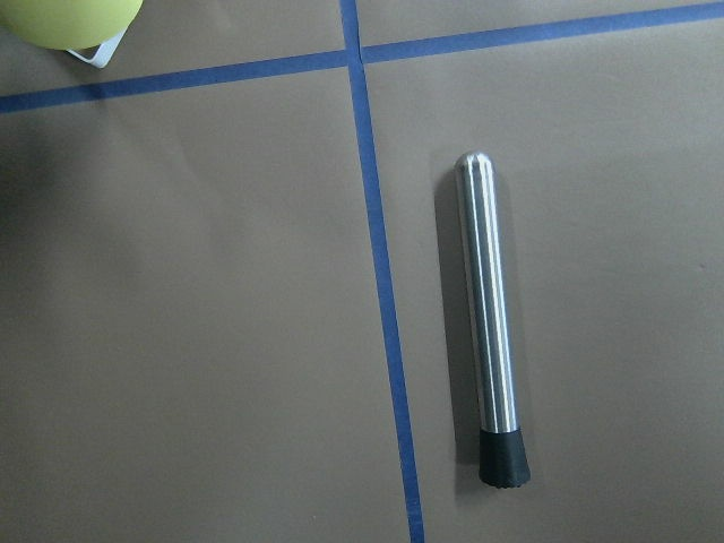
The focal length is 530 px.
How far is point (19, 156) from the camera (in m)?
0.32
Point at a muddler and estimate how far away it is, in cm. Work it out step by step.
Location: (490, 329)
Edges: (480, 153), (505, 488)
Span in pixels = sqrt((505 - 480)^2 + (488 - 153)^2) = 336 px
Physical span ≈ 20.9 cm
Distance = focal length * physical span / span in pixels = 530 * 20.9 / 336 = 33.0 cm
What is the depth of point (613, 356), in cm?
34.7
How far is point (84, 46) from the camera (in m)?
0.24
